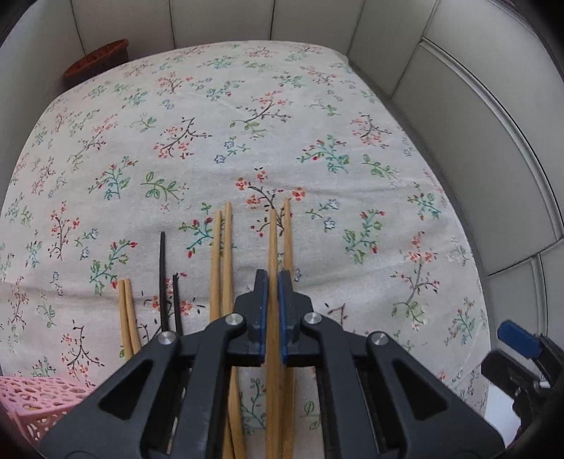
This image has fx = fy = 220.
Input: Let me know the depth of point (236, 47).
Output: around 268 mm
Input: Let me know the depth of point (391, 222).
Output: around 165 mm
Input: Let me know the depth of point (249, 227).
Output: around 153 mm
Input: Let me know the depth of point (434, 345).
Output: around 121 mm
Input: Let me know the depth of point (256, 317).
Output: around 82 mm
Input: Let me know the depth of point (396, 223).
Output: around 166 mm
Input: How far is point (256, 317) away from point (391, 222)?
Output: around 141 mm
